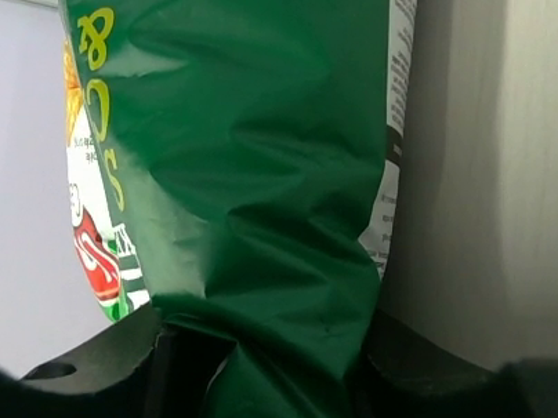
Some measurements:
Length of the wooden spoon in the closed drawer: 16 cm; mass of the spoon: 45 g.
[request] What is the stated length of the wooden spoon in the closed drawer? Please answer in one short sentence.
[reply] The stated length of the wooden spoon is 16 cm.
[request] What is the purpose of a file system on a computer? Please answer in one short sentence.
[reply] A file system organises how data is stored and retrieved on a storage device.
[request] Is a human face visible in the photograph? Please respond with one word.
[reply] No
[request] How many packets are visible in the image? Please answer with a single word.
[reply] One
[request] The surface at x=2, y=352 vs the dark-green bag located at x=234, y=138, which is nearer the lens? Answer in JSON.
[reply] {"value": "dark-green bag located at x=234, y=138"}
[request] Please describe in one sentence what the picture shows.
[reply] The picture shows a shiny green packet with yellow lettering and a red logo, held between dark gripper fingers near a pale, streaked surface.
